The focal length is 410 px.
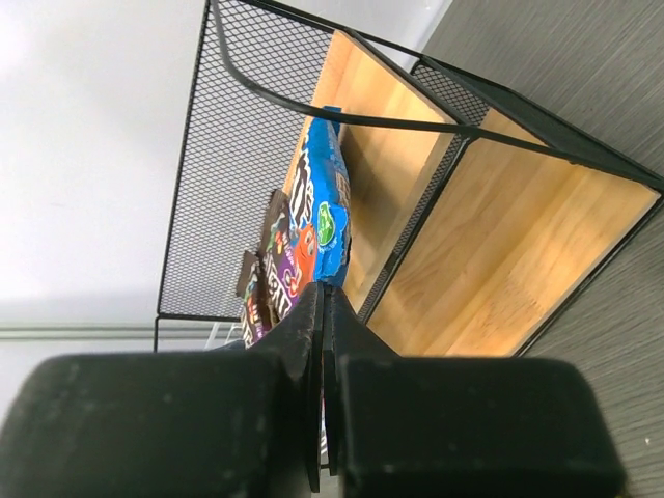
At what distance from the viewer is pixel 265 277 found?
0.996 feet

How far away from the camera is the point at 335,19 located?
1.437 feet

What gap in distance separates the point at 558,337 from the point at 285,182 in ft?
0.758

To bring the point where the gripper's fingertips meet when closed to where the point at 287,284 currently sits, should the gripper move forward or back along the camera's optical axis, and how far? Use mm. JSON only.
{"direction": "forward", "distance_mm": 94}

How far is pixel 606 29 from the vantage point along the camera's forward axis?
0.888ft

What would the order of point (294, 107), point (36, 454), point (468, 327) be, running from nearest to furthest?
point (36, 454)
point (294, 107)
point (468, 327)

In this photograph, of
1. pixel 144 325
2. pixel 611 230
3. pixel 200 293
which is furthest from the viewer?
pixel 144 325

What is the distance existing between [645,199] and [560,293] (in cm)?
7.5

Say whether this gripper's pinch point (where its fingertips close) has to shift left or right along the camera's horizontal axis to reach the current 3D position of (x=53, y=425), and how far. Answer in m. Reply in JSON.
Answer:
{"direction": "left", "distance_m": 0.019}

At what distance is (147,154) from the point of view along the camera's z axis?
1.755 feet

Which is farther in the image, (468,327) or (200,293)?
(200,293)

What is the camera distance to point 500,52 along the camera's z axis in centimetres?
35.1

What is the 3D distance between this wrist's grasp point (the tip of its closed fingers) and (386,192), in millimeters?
69

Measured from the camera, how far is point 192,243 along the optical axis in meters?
0.344

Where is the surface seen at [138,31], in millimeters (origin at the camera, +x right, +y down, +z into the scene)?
(-199, -221, 410)

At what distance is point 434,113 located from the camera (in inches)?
6.54

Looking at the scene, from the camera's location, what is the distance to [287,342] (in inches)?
3.52

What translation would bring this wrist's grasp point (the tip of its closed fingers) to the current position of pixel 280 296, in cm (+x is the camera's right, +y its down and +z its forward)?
(-3.0, 1.2, 10.6)

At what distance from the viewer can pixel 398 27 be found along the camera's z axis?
470mm

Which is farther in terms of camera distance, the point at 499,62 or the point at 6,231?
the point at 6,231

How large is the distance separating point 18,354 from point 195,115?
2.577ft

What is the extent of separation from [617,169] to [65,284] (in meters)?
0.828

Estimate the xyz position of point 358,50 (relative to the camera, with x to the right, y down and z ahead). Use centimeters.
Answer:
(1.4, -11.4, 23.3)

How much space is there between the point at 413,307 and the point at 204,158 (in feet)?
0.787

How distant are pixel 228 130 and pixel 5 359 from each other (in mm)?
792

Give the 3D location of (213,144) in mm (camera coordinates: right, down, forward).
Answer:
(-87, -75, 294)

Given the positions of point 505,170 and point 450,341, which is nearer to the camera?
point 505,170
